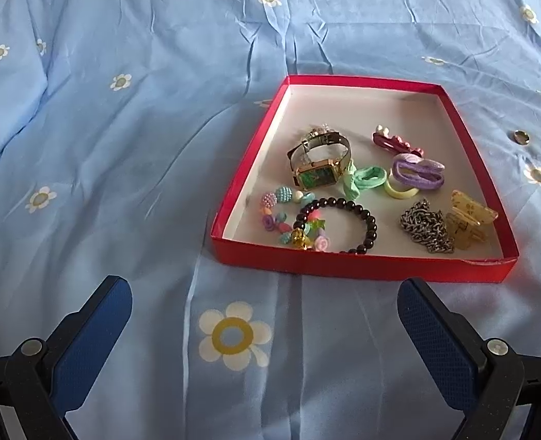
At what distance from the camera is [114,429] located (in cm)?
14.8

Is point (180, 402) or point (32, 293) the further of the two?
point (32, 293)

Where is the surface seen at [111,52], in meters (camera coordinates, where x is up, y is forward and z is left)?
(0.340, 0.534, 0.332)

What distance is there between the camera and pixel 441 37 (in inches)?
18.41

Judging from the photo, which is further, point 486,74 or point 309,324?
point 486,74

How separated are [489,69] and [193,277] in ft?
1.864

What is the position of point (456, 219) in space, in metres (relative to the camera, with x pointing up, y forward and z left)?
(-0.002, 0.206, -0.137)

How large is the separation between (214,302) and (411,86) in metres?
0.353

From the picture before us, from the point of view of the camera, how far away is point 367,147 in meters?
0.305

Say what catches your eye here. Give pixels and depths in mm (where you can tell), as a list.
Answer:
- gold watch (320,165): 252 mm
- shallow red box (238,179): 251 mm
- metal chain (426,230)
- black bead bracelet (370,225)

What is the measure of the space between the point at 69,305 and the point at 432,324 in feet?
0.840

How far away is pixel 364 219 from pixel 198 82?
405 mm

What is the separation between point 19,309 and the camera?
0.220m

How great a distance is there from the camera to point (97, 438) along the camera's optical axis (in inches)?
5.58

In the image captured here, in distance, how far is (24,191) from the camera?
0.344 metres

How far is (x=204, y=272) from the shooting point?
218 mm

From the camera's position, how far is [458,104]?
1.152 feet

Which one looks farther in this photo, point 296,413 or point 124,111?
point 124,111
